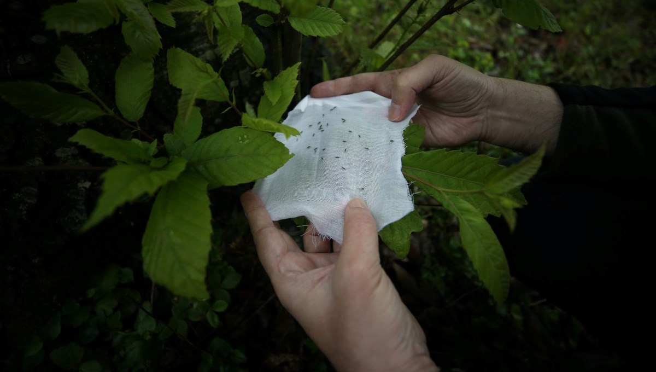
How far does the white gauze cloth lie from the point of view of this shot?
(A) 927 millimetres
(B) 382 millimetres
(C) 595 millimetres
B
Compared to 200 millimetres, is the white gauze cloth wider?
(A) No
(B) Yes
A
